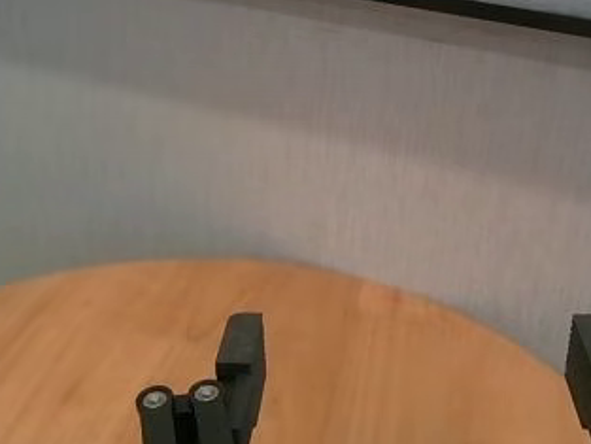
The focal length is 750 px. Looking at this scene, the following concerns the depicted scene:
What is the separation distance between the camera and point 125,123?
670mm

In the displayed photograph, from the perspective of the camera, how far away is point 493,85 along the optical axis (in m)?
0.496

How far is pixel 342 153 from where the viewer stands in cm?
57.9

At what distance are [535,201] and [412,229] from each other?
10.1cm

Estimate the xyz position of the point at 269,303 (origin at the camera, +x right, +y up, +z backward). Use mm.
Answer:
(-19, -62, -593)

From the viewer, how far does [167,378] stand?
1.708ft

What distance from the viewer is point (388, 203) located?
1.902ft

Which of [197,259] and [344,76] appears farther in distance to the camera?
[197,259]

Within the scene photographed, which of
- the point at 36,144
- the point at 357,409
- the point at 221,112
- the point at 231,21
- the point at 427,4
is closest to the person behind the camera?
the point at 427,4

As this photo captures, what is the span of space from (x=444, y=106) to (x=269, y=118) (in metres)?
0.148

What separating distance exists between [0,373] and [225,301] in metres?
0.162

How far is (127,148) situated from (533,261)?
0.367 meters

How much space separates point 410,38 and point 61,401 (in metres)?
0.331

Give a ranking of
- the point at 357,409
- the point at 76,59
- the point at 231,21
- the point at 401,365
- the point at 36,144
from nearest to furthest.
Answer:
the point at 357,409
the point at 401,365
the point at 231,21
the point at 76,59
the point at 36,144

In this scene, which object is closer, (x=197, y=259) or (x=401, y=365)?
(x=401, y=365)

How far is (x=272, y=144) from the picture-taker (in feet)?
1.987

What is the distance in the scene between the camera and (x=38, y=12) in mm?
657

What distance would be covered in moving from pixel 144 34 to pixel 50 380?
0.277m

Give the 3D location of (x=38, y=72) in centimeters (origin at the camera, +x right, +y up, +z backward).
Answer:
(-23.2, 13.7, -69.0)

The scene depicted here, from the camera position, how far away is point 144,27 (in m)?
0.611

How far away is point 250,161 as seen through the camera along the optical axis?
62.4 cm

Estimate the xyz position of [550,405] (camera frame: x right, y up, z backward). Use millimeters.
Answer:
(170, -122, -498)

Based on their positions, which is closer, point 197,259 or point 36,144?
point 197,259
